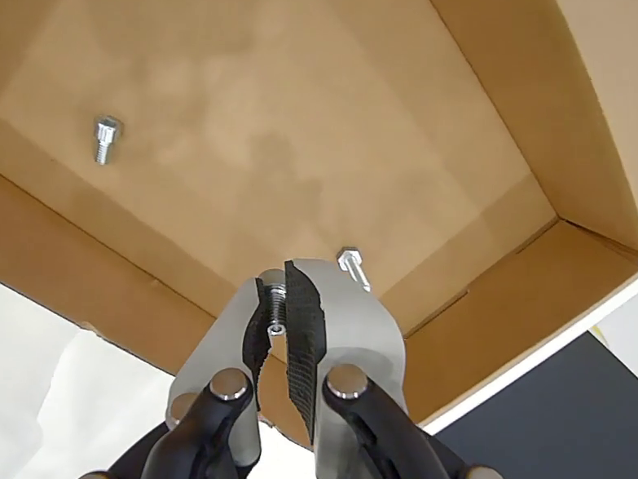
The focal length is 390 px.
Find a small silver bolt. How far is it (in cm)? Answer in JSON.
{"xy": [106, 130], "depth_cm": 17.9}
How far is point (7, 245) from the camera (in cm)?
16.6
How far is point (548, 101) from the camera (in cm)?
16.6
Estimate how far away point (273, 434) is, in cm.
33.1
